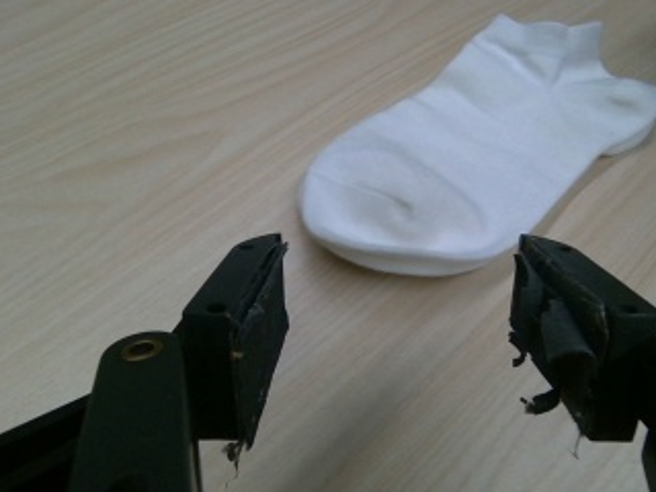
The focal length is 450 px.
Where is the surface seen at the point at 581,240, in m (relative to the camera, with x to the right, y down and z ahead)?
(0.103, -0.002, 0.173)

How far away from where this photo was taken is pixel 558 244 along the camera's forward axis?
8.8 cm

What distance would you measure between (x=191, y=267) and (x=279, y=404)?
0.192 feet

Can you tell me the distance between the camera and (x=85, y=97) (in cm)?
20.7

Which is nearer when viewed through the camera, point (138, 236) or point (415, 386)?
point (415, 386)

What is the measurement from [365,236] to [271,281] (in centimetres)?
7.2

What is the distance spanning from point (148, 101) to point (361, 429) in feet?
0.549

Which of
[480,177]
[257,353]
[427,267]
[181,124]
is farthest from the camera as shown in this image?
[181,124]

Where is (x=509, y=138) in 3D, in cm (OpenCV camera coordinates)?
(8.1, -4.8, 19.1)

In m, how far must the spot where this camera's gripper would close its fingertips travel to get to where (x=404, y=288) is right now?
0.050

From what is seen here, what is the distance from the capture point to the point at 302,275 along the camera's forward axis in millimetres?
162

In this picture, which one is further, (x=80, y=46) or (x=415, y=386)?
(x=80, y=46)

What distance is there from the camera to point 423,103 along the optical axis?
7.81 inches

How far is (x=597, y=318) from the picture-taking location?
0.068 metres

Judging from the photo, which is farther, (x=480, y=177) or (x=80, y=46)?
(x=80, y=46)

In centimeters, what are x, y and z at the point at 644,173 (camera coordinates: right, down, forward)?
(14.6, -3.4, 19.3)

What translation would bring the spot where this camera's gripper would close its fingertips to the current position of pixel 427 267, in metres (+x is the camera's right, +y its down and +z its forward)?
(0.017, 0.000, 0.045)

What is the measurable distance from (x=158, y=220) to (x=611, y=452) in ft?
0.574

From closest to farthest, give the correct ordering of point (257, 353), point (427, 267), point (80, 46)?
1. point (257, 353)
2. point (427, 267)
3. point (80, 46)

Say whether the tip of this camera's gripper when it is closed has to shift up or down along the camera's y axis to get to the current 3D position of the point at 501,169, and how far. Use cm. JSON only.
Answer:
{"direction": "up", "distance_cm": 4.0}

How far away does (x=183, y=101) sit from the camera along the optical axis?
207mm

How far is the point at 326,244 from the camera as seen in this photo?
15.7 centimetres

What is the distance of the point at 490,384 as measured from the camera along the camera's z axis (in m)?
0.143

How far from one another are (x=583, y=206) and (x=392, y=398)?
118 mm

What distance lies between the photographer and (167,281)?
160 mm

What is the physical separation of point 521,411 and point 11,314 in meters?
0.169

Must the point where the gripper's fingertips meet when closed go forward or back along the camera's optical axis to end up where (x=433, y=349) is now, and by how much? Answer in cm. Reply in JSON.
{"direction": "forward", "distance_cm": 3.6}
